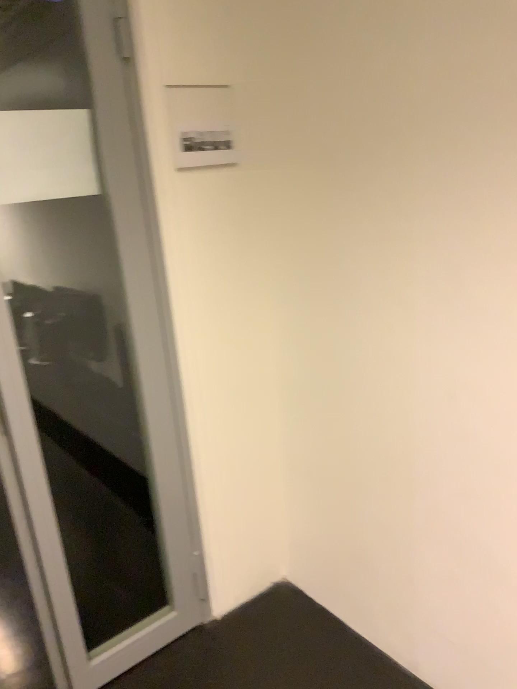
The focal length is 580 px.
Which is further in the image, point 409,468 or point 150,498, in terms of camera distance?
point 150,498

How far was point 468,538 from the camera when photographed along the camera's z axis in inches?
56.6

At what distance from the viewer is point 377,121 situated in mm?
1330

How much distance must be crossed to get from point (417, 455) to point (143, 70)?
123 cm

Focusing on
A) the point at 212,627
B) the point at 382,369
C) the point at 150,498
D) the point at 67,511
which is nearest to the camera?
the point at 382,369

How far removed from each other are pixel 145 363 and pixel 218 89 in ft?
2.65

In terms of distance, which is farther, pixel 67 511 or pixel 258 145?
pixel 67 511

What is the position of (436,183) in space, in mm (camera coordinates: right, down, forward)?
(391, -336, 1258)

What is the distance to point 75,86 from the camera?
2.47 metres

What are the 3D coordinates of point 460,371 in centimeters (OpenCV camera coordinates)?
(47, 8, 134)

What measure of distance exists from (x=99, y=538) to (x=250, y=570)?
31.0 inches

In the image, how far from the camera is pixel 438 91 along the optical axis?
1.20 metres

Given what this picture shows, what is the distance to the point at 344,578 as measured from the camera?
6.13 ft

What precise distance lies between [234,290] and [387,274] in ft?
1.80

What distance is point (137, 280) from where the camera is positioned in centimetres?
162

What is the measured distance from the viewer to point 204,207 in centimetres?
171

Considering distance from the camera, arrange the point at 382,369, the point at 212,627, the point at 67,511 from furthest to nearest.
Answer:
the point at 67,511
the point at 212,627
the point at 382,369

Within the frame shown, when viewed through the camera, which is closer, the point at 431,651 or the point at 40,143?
the point at 40,143

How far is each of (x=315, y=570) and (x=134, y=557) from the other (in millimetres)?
799

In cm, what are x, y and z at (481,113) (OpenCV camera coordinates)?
(45, -45, 115)

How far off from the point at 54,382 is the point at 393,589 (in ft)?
8.53

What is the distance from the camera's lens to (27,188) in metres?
1.43

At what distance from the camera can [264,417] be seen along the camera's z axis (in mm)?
1904
